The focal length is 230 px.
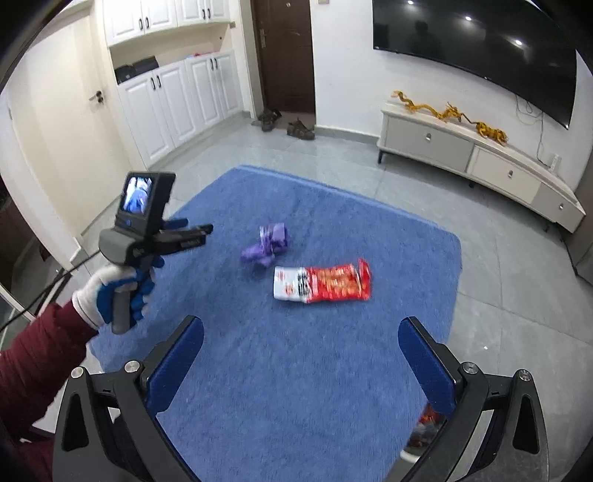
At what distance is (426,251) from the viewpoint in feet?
1.24

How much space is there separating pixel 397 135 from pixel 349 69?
654 millimetres

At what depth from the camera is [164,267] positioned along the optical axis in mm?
389

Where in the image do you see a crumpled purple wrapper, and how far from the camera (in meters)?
[269,245], 0.374 meters

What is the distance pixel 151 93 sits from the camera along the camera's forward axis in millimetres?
1294

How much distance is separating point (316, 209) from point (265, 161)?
1.31m

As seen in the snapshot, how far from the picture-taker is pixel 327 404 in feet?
0.78

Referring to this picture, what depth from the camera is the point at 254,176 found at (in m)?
0.56

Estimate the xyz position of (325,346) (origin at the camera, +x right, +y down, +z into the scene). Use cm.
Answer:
(3.2, 12.6, 29.0)

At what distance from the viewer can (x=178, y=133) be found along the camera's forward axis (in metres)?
1.79

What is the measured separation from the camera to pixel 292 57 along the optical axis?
1802 mm

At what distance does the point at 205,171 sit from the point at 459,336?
1896 mm

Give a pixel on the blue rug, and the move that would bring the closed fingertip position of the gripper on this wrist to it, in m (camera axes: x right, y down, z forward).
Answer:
[334,208], offset (0.066, -0.128, 0.334)

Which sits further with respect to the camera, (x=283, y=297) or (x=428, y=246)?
(x=428, y=246)

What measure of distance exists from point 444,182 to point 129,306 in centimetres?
172.6

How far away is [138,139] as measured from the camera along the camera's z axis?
142.1 cm

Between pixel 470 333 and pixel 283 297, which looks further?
pixel 470 333

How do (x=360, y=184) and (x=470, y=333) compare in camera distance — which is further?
(x=360, y=184)

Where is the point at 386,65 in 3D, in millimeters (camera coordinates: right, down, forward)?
(590, -1304, 1112)
